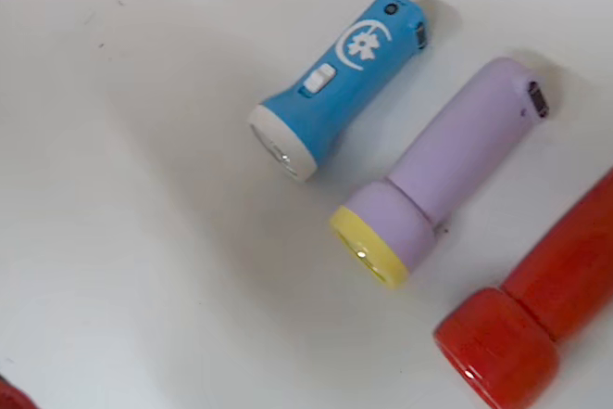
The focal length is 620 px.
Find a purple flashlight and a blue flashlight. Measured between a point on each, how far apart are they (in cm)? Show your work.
Purple flashlight: pixel (392, 216), depth ≈ 29.3 cm
Blue flashlight: pixel (305, 116), depth ≈ 34.2 cm
Offset across the image ≈ 6.0 cm
Depth offset = 34.2 - 29.3 = 4.9 cm
Distance = sqrt(offset across the image^2 + depth offset^2) = sqrt(6.0^2 + 4.9^2) = 7.7 cm
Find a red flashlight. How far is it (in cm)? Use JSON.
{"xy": [503, 337], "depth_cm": 25.0}
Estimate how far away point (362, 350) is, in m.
0.307
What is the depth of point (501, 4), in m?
0.363
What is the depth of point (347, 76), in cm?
34.8
